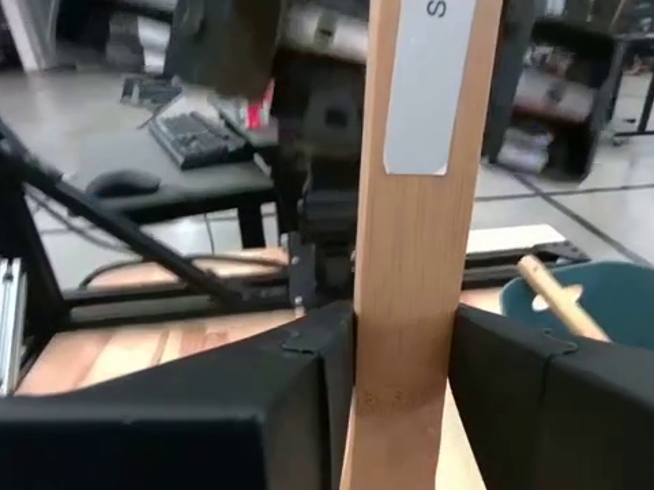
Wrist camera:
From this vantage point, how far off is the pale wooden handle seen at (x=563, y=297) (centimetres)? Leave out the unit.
39

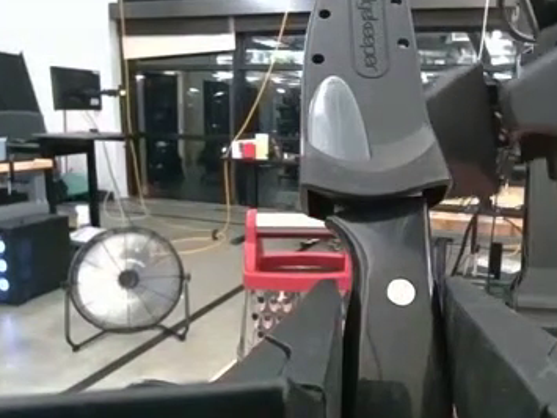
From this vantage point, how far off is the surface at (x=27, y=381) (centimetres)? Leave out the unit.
245

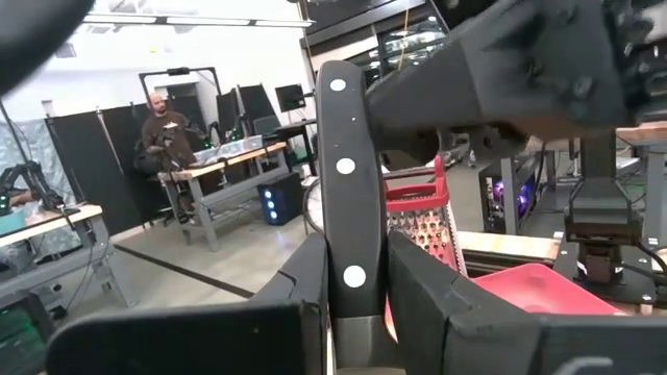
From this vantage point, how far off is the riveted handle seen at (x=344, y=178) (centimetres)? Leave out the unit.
11

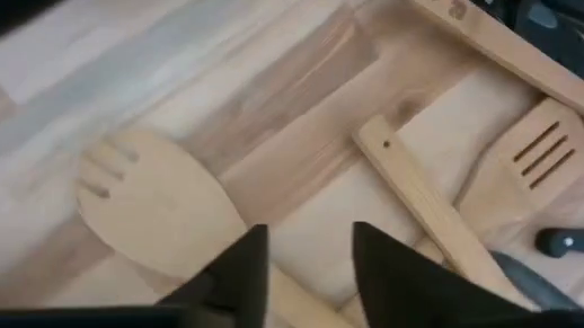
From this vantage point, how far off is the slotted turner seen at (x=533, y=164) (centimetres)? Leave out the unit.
26

